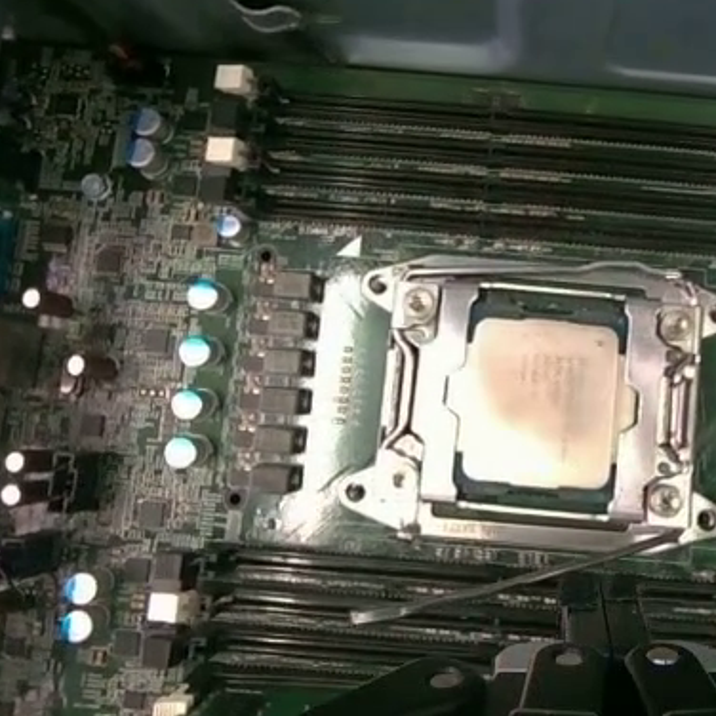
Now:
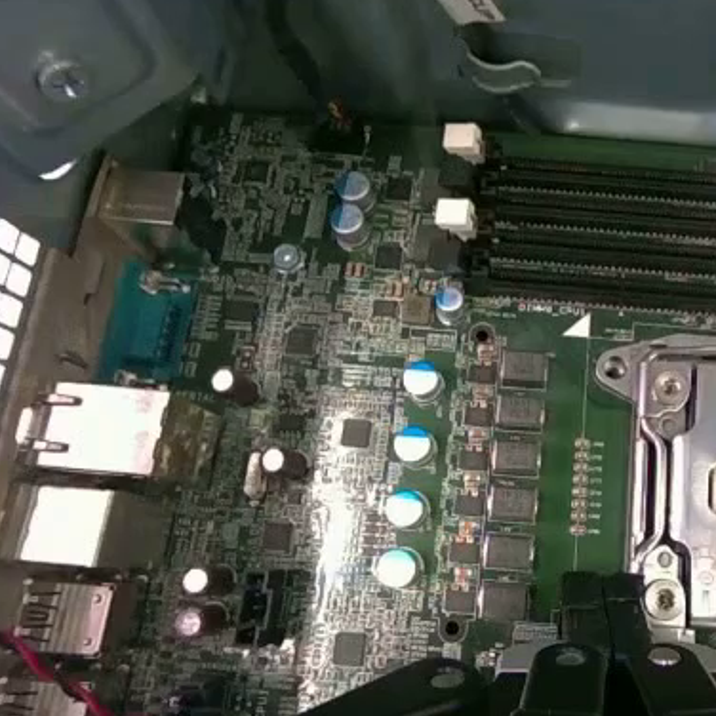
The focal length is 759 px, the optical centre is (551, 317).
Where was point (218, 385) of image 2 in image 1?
[28, 302]
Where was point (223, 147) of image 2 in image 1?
[36, 81]
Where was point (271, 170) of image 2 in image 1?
[80, 103]
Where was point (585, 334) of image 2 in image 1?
[356, 254]
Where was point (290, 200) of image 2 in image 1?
[98, 132]
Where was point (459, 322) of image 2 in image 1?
[247, 244]
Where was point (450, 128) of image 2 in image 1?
[222, 70]
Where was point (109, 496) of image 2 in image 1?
out of view
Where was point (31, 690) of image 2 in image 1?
out of view
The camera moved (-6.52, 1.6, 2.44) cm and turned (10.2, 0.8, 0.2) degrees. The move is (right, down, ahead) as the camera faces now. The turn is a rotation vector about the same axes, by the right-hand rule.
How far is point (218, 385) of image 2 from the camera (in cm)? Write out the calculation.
Same point in image 1: (28, 302)
Lens distortion: too large to triangulate
Depth ≈ 16.4 cm
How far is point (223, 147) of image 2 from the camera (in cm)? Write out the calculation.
Same point in image 1: (36, 81)
Lens distortion: too large to triangulate
Depth ≈ 19.5 cm
